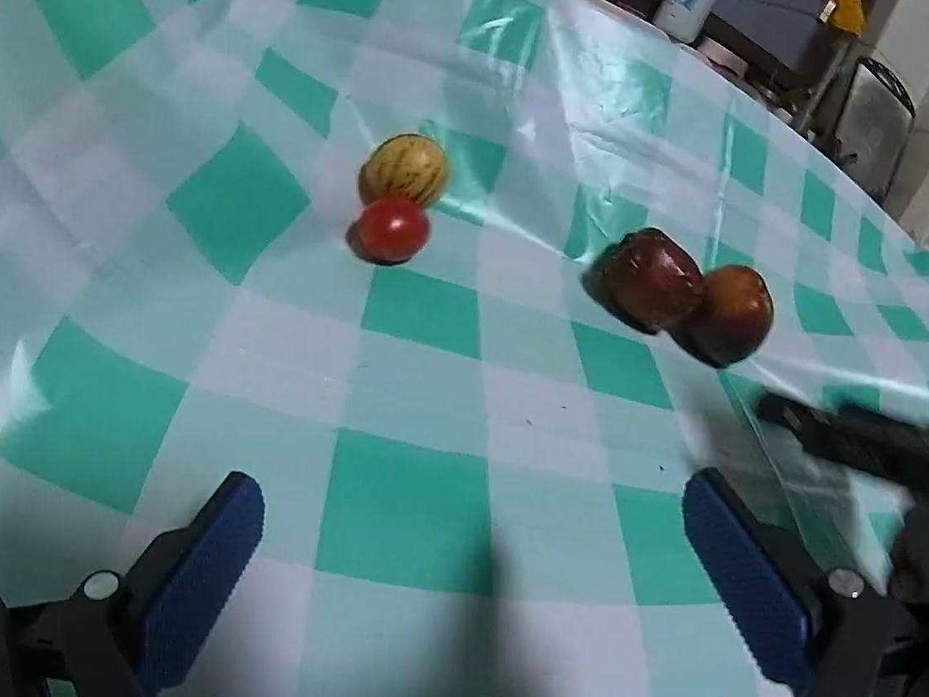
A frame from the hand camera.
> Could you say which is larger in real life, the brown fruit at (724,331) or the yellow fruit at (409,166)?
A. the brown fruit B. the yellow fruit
A
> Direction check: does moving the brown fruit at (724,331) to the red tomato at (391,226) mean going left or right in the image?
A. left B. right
A
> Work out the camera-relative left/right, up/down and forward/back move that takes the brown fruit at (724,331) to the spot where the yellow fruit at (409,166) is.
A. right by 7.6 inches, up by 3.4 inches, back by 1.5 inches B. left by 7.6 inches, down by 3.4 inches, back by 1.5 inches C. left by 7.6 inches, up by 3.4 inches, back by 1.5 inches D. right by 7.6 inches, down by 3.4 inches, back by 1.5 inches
C
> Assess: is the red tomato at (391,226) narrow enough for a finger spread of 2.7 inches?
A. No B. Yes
B
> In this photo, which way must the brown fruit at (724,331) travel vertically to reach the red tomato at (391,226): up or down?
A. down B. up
B
